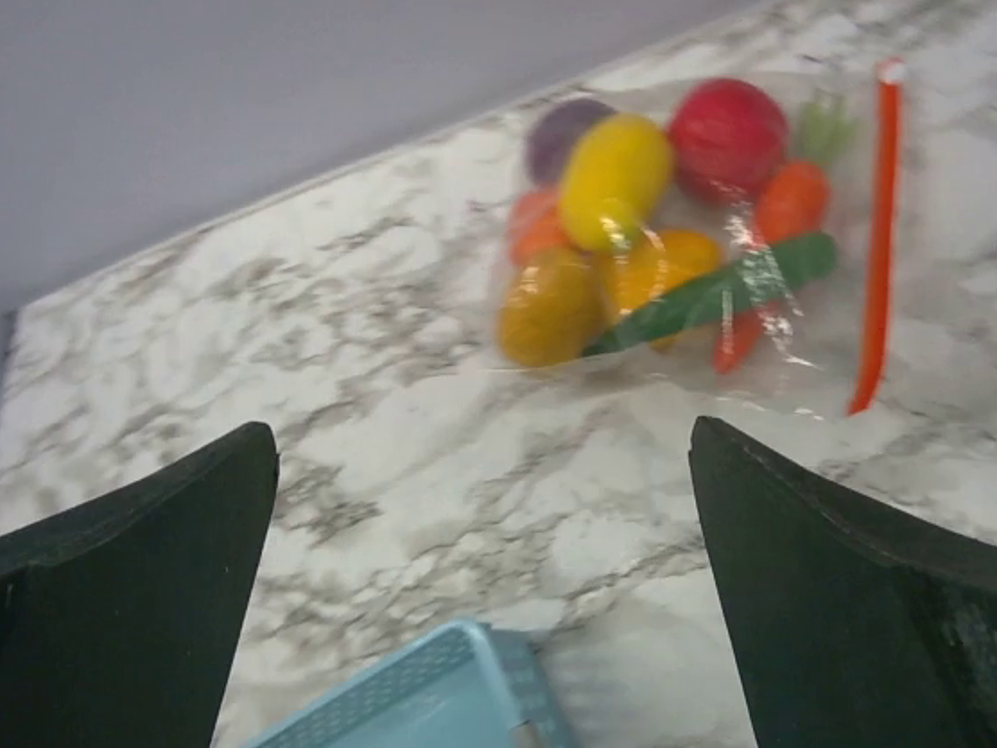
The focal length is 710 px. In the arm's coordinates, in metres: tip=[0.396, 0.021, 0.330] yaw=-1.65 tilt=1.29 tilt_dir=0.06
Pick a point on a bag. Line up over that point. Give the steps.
Bag: pixel (707, 246)
Spot straight below the gripper: (740, 556)
Offset right in the picture ≈ 0.015 m (measured in the arm's xy plane; from this camera angle, the point appears left of the landing spot)
Offset up in the picture ≈ 0.167 m
Picture right, in the arm's axes = (cos(yaw), sin(yaw)) = (cos(-1.65), sin(-1.65)) = (-0.079, -0.997)
Picture up, in the arm's axes = (-sin(yaw), cos(yaw)) = (0.997, -0.079)
Move = offset right · picture right + offset up · picture up = 0.015 · (-0.079, -0.997) + 0.167 · (0.997, -0.079) = (0.165, -0.028) m
New position = tip + move = (0.396, 0.021) + (0.165, -0.028) = (0.561, -0.007) m
Length of the move = √(0.165² + (-0.028)²) = 0.167 m
Lined up to begin with (within 0.02 m)? 0.167 ≥ 0.02, so no
